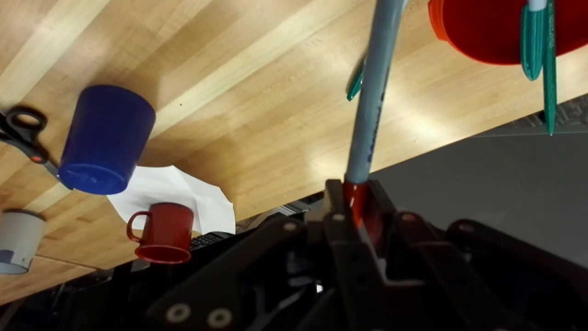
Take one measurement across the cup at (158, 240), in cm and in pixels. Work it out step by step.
Actual size ≈ 11.0 cm
Opposite edges: (157, 263), (161, 202)
Size in pixels = sqrt((161 - 157)^2 + (263 - 202)^2) = 61 px
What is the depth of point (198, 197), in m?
0.559
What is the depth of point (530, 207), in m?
1.545
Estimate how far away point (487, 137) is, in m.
1.780
